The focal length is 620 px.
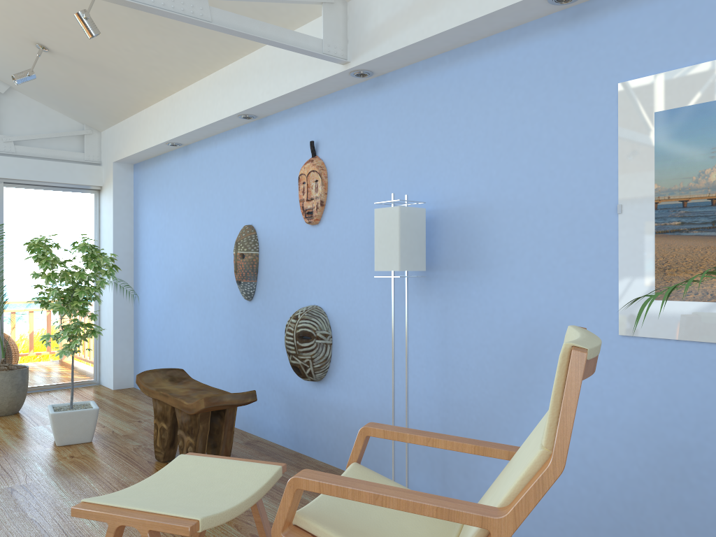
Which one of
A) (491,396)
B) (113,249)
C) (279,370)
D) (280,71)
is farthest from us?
(113,249)

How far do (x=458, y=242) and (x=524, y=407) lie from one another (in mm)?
799

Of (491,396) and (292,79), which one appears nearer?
(491,396)

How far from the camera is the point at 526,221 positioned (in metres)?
2.62

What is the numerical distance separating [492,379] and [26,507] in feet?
7.65

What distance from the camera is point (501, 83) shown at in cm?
272

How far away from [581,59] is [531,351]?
119cm

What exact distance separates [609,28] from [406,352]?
5.38 ft

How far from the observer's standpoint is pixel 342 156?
11.7ft

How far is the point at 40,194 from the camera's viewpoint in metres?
5.97

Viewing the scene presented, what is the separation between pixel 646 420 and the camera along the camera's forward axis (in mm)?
2237

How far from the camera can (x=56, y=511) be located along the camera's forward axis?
2973 millimetres

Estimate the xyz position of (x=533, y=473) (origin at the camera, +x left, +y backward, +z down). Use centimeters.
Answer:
(-43, -151, 50)

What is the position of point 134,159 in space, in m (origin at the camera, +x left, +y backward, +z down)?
(2.11, -5.86, -1.03)

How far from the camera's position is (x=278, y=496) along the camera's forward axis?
10.4 feet

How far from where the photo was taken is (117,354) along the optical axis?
19.7 feet

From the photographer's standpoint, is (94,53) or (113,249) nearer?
(94,53)

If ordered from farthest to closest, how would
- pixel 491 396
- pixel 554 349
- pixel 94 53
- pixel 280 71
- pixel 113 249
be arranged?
pixel 113 249 > pixel 94 53 > pixel 280 71 > pixel 491 396 > pixel 554 349

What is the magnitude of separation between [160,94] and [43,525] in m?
3.37

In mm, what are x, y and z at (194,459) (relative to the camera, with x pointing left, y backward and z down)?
(633, -2404, 741)

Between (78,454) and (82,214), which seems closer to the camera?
(78,454)

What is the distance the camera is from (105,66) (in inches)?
188

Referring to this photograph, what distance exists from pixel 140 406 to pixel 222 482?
336 centimetres
